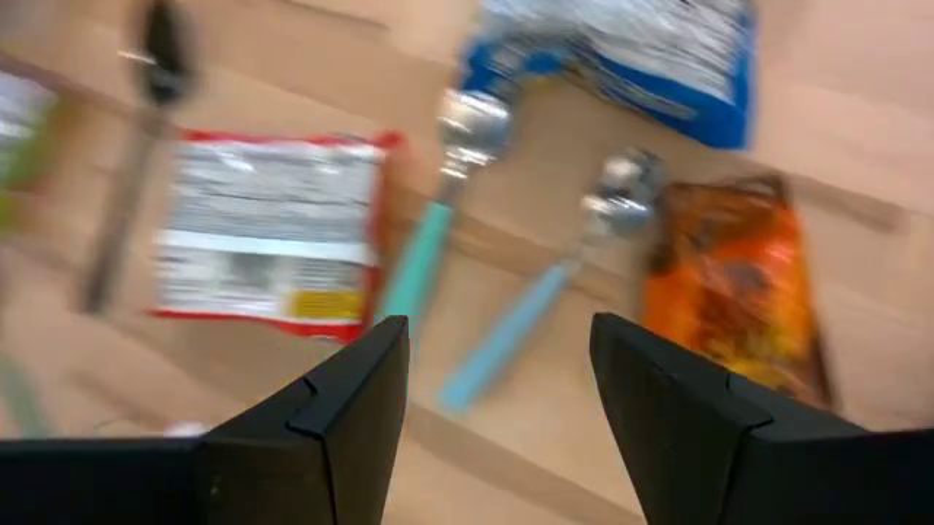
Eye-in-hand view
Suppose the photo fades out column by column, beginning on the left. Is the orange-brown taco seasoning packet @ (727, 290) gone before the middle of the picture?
no
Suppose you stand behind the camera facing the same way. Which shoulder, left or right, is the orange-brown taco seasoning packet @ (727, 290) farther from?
left
